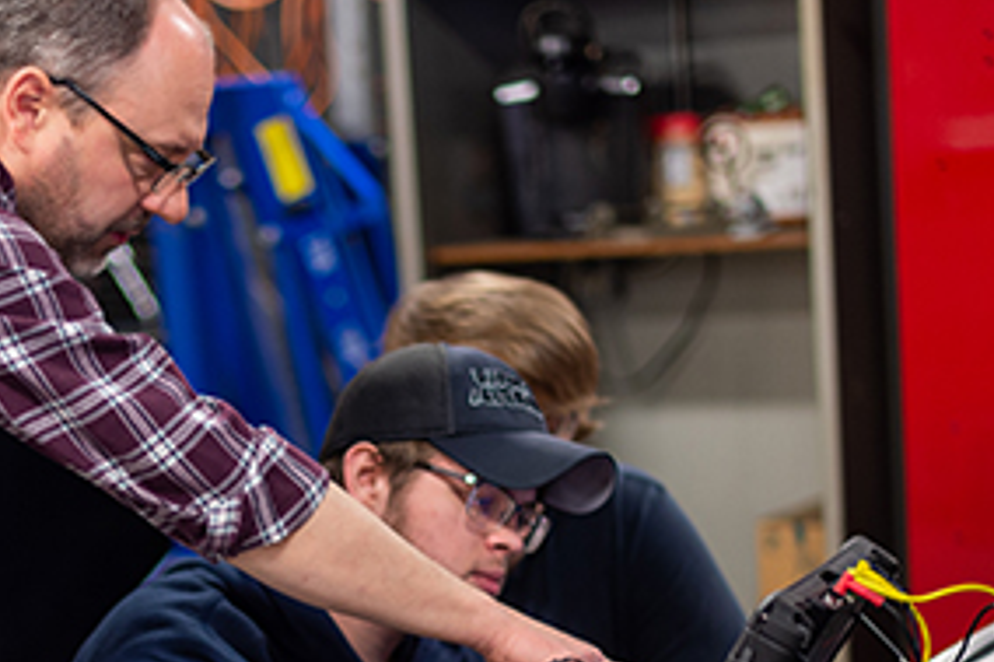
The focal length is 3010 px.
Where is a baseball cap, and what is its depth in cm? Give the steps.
Location: (470, 422)
Edges: (355, 380), (614, 481)
Apparent size = √((614 − 355)² + (481 − 380)²) = 278 px
Actual size ≈ 23.2 cm
Distance from the camera = focal length × actual size ÷ apparent size = 3010 × 23.2 ÷ 278 = 251.2 cm
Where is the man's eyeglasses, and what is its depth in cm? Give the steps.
Location: (166, 166)
Edges: (50, 78), (194, 180)
Apparent size = √((194 − 50)² + (180 − 78)²) = 176 px
Actual size ≈ 14.9 cm
Distance from the camera = focal length × actual size ÷ apparent size = 3010 × 14.9 ÷ 176 = 254.8 cm
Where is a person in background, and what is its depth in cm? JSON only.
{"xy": [586, 558], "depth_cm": 298.1}
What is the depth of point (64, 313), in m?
2.359
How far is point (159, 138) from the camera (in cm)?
250.4
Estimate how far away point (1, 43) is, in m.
2.513
